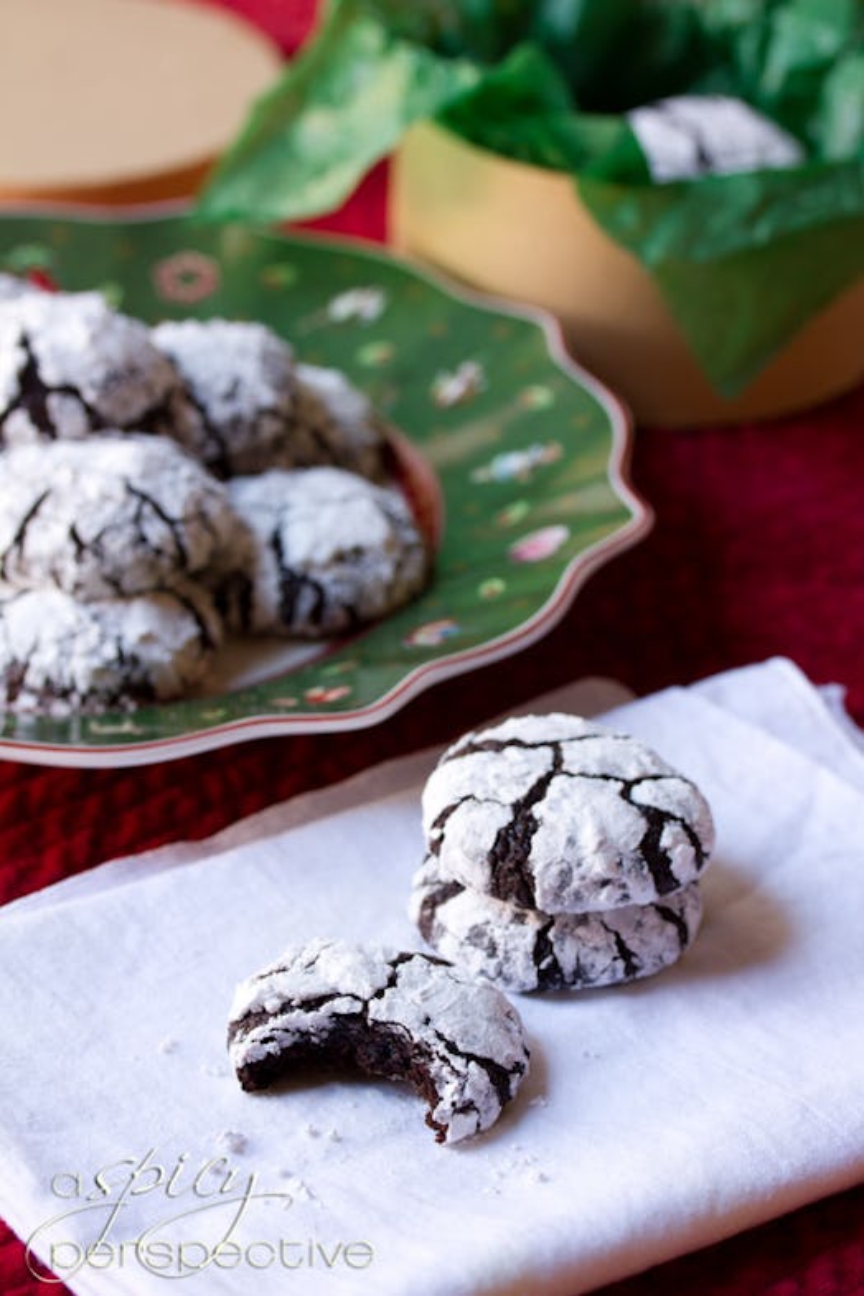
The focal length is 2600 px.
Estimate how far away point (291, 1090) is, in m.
0.438
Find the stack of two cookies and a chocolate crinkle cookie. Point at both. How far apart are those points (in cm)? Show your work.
Stack of two cookies: pixel (559, 856), depth ≈ 44.8 cm
Chocolate crinkle cookie: pixel (383, 1028), depth ≈ 43.1 cm
Difference in the image plane ≈ 4.0 cm
Depth difference = 44.8 - 43.1 = 1.7 cm
Straight-line distance = √(difference in the image plane² + depth difference²) = √(4.0² + 1.7²) = 4.3 cm
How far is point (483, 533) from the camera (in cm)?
59.1
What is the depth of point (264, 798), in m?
0.525
